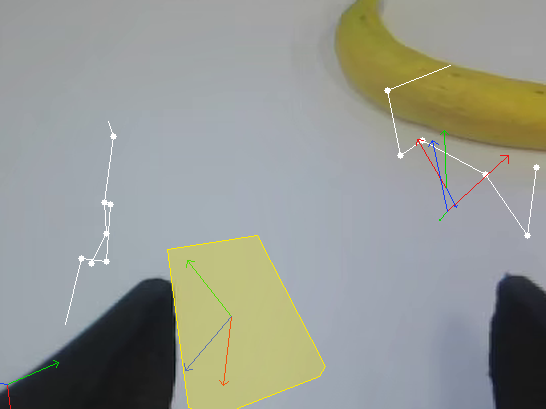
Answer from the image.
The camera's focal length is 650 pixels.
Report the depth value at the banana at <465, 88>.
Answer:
37.7 centimeters
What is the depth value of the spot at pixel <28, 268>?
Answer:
39.3 centimeters
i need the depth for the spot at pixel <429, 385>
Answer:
33.1 centimeters
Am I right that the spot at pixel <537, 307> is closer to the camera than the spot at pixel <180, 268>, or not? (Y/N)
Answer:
Y
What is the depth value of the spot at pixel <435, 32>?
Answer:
45.7 centimeters
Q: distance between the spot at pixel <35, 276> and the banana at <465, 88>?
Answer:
27.2 centimeters
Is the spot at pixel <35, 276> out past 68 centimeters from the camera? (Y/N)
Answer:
N
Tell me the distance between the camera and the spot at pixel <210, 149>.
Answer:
42.4 centimeters
